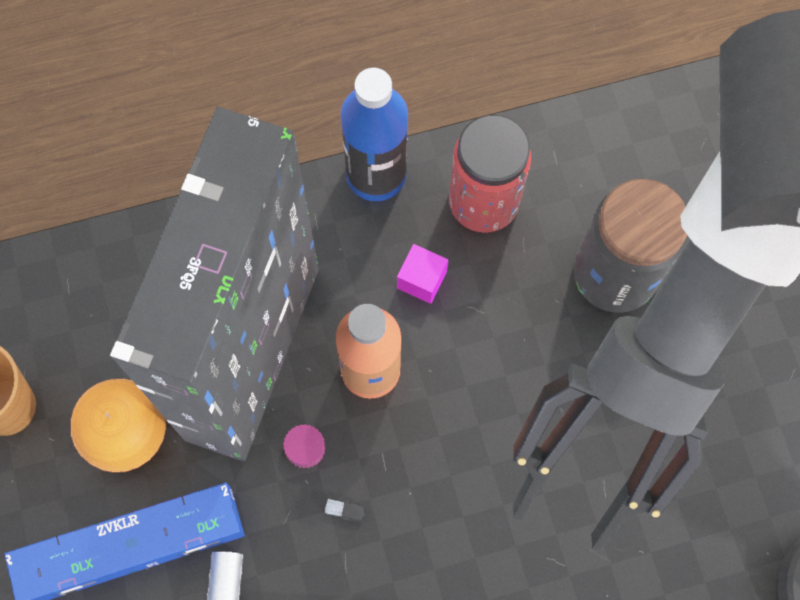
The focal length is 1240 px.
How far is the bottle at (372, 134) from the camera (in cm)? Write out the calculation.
Actual size ≈ 5.5 cm
Endpoints: (342, 134), (406, 134)
Size in the image = 406 - 342 = 64 px
Depth = focal length * actual size / size in the image = 1240 * 5.5 / 64 = 106.6 cm
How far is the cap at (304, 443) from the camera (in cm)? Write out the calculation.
Actual size ≈ 3.7 cm
Endpoints: (304, 425), (304, 467)
Size in the image = 467 - 425 = 42 px
Depth = focal length * actual size / size in the image = 1240 * 3.7 / 42 = 109.2 cm
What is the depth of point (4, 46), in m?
1.97
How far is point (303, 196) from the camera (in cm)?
97.3
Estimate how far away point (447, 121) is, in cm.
193.1
